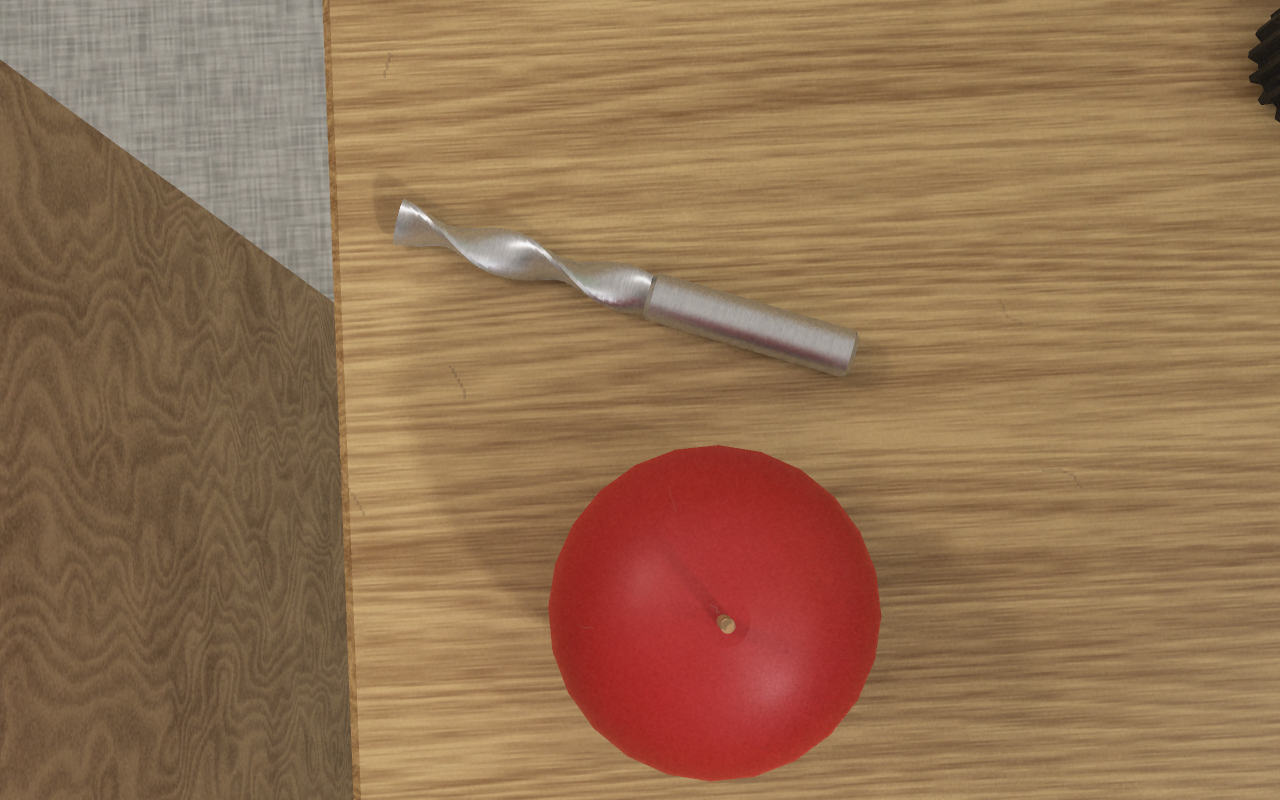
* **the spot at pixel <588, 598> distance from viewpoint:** 25.2 centimeters
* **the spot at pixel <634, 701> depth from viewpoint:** 24.8 centimeters
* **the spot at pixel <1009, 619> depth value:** 30.2 centimeters
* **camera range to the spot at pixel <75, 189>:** 63.4 centimeters
